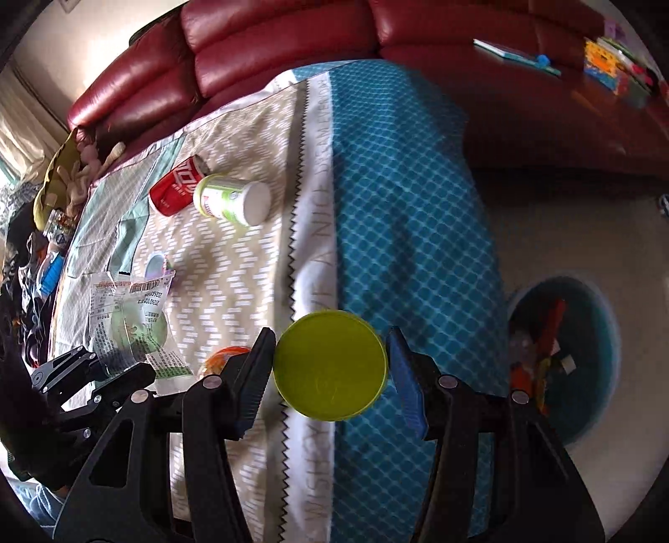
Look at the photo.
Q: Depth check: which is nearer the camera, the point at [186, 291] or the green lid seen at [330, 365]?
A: green lid seen at [330, 365]
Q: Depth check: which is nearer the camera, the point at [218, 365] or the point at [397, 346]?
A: point at [397, 346]
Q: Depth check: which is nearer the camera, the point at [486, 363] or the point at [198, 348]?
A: point at [486, 363]
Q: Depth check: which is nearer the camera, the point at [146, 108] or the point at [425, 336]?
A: point at [425, 336]
